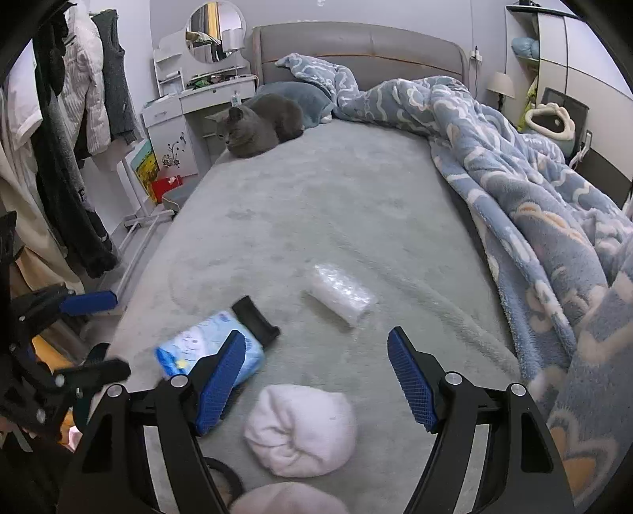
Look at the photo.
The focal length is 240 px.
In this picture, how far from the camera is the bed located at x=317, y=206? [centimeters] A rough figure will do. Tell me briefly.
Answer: Depth: 35 cm.
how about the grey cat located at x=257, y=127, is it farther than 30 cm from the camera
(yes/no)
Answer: yes
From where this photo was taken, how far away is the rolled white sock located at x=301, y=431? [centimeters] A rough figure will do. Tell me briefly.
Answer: 11 cm.
